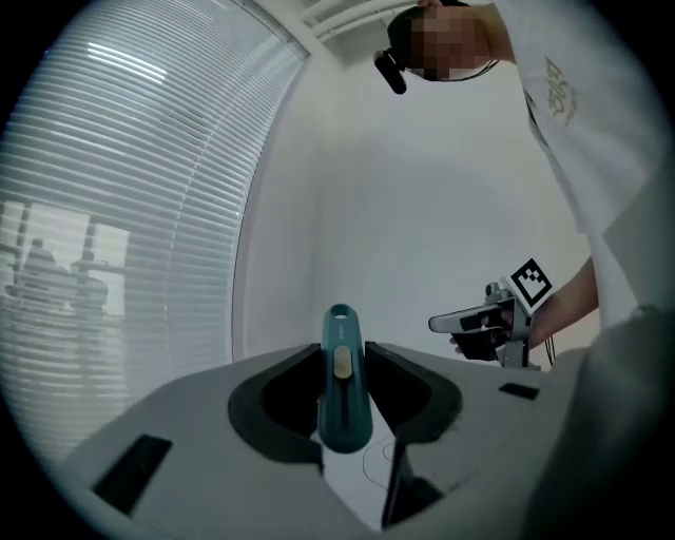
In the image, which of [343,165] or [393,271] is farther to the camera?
[343,165]

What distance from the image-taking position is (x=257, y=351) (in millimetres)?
383

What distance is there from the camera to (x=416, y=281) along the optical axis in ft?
1.372

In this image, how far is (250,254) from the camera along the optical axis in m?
0.381

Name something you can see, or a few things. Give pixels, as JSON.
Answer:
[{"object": "utility knife", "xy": [345, 385]}]

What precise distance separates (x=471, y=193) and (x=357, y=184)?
1.280 feet

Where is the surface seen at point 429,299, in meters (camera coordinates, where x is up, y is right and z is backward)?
(-0.081, 0.246, -0.393)

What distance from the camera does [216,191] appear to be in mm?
302

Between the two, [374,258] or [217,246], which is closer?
[217,246]

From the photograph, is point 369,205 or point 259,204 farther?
point 369,205

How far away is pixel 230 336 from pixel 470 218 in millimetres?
706

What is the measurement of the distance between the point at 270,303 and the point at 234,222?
24.0 centimetres

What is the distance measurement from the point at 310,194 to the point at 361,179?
199 mm

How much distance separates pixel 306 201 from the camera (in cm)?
54.6

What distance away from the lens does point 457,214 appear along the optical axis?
0.377 m

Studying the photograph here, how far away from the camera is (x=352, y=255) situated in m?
0.531

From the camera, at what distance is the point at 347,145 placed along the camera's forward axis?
2.005ft

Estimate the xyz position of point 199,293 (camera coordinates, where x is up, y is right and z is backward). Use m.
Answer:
(-0.054, -0.306, -0.283)
